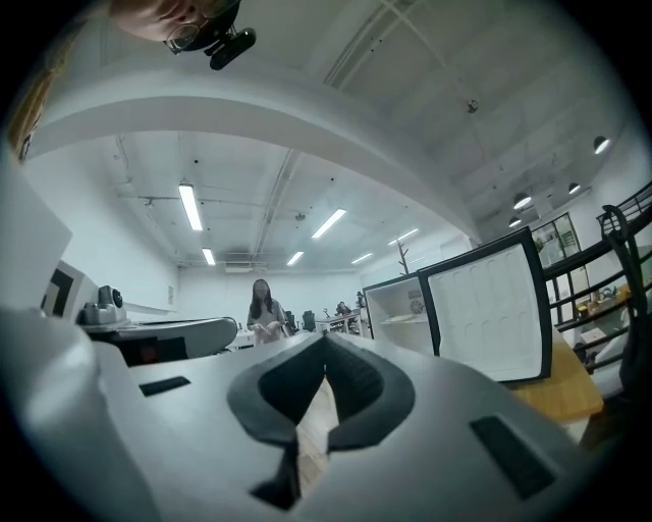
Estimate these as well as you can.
**Is a fridge in the frame? Yes or no?**
Yes.

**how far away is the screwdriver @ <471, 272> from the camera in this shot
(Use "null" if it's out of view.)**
null

